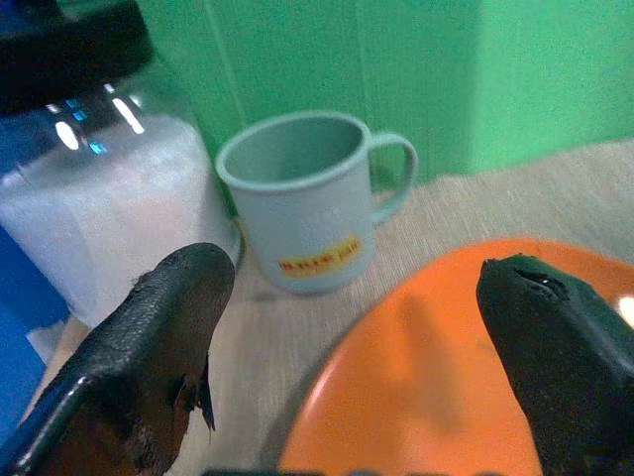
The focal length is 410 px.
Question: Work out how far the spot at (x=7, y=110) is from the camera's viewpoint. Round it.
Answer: Approximately 6 inches.

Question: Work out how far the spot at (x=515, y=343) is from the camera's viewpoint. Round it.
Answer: Approximately 3 inches.

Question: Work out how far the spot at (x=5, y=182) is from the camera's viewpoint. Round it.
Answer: Approximately 7 inches.

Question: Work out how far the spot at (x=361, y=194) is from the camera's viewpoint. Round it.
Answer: Approximately 8 inches.

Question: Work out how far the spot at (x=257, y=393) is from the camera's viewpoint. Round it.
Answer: Approximately 8 inches.

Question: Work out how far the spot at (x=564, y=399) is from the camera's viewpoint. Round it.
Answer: Approximately 3 inches.

